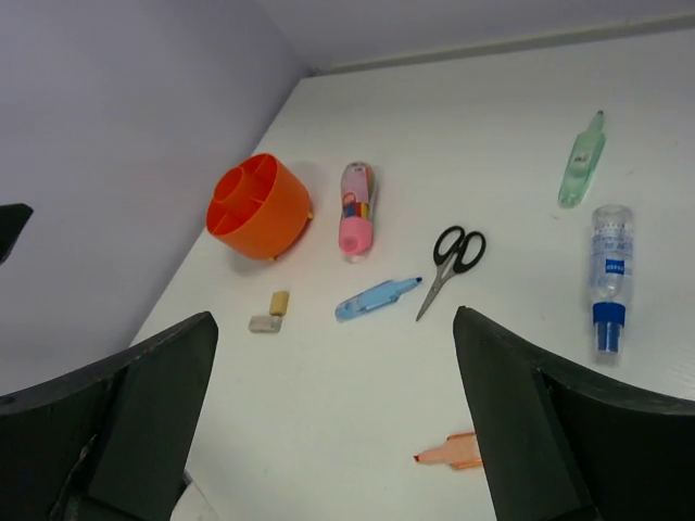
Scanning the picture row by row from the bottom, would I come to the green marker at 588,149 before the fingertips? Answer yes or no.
No

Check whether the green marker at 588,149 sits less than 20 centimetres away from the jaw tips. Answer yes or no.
No

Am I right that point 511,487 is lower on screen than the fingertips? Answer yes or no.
Yes

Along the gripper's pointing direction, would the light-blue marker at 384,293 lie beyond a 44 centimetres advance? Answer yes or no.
No

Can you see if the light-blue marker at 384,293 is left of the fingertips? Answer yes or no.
No

